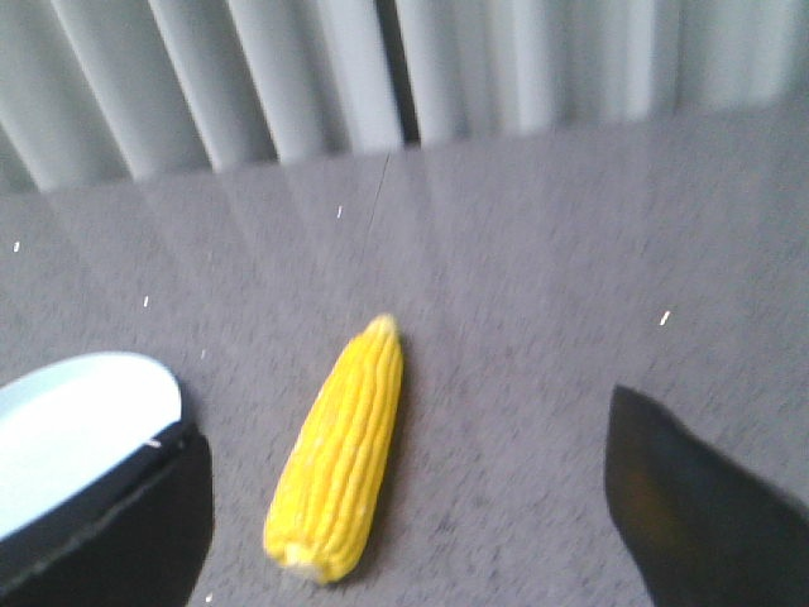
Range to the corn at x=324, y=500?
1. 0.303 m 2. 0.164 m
1
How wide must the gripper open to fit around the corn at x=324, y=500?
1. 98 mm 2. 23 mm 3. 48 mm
3
